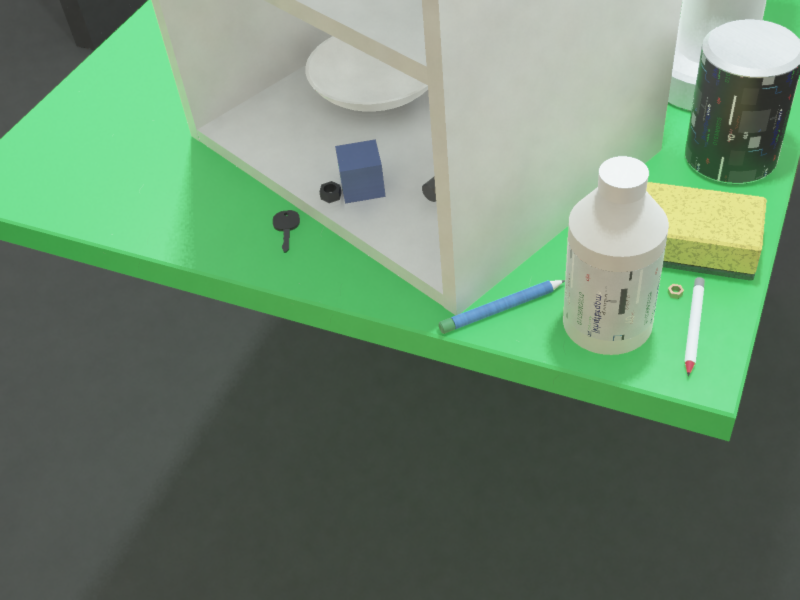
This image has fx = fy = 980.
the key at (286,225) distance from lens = 80.3 cm
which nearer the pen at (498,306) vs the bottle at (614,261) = the bottle
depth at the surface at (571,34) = 64.6 cm
